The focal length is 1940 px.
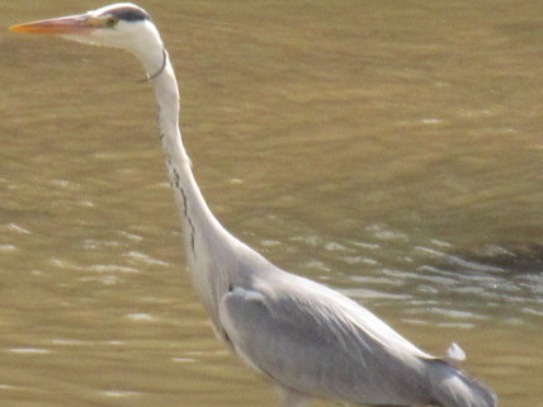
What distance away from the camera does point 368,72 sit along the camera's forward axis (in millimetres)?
13764

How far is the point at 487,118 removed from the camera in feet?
41.4

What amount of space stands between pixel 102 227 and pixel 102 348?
1897 millimetres

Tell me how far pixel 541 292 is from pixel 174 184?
7.66ft

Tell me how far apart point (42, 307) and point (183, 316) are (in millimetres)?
636

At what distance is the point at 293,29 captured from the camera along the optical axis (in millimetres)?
15162

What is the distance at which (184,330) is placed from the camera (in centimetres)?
849

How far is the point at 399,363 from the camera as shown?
23.3ft

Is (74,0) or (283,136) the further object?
(74,0)

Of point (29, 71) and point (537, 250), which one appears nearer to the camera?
point (537, 250)

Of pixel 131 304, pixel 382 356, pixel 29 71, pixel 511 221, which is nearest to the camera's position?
pixel 382 356

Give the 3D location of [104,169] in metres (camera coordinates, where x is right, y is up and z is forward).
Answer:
(-0.95, 0.20, 11.04)

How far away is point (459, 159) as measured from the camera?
38.2 feet

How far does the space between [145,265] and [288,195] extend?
158cm

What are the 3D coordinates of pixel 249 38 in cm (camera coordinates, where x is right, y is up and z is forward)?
(-17, 125, 1476)

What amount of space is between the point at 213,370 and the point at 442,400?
1.36m

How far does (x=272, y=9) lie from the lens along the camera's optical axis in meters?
15.9

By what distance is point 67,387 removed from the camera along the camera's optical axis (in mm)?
7600

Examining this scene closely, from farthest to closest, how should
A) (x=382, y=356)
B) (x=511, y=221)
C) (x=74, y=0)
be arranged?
(x=74, y=0), (x=511, y=221), (x=382, y=356)

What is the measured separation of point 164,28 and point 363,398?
822 centimetres

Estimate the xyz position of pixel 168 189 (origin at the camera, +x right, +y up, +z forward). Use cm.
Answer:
(-57, 8, 1072)

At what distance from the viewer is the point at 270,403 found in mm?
7826

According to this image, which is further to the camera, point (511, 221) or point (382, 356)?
point (511, 221)
